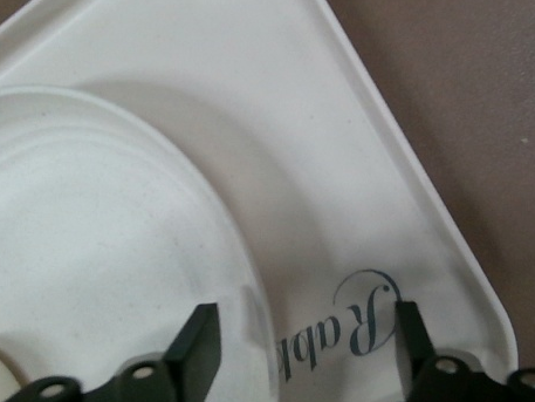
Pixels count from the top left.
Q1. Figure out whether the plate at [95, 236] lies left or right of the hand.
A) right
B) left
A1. B) left

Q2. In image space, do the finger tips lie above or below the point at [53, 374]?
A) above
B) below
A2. A) above

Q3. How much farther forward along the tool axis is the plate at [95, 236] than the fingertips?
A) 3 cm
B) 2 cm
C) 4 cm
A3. B) 2 cm

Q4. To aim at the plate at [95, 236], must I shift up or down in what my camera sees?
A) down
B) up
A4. B) up

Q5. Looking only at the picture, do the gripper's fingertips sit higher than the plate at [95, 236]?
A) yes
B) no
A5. B) no

